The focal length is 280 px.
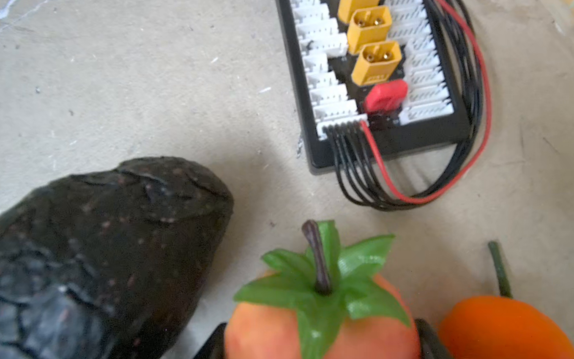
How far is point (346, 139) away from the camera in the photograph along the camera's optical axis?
0.354ft

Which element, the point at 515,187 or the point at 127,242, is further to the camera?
the point at 515,187

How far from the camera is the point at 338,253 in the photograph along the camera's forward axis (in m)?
0.087

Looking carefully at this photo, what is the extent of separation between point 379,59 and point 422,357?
10.0cm

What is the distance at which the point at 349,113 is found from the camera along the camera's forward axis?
114mm

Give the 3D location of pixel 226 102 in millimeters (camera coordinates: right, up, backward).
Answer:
(-26, 32, -132)

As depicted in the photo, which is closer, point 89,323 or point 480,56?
point 89,323

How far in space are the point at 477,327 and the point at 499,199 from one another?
2.39 inches

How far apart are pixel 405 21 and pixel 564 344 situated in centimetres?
12.4

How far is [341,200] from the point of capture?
124mm

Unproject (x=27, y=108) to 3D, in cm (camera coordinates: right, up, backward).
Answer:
(-11.0, 2.8, -13.4)

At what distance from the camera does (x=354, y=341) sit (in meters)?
0.069

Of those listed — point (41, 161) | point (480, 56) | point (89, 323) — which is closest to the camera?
point (89, 323)

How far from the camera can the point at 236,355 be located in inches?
2.92

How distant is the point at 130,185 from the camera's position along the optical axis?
87 mm

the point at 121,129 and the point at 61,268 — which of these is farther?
the point at 121,129

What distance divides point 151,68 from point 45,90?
0.045 meters

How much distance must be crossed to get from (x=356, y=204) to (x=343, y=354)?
2.23 inches

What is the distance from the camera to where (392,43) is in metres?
0.108

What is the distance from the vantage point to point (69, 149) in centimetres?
13.1

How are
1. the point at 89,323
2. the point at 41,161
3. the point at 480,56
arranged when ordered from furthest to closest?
1. the point at 41,161
2. the point at 480,56
3. the point at 89,323

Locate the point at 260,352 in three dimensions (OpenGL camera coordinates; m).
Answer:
(-0.006, -0.040, -0.071)

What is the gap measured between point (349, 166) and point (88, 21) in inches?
5.24
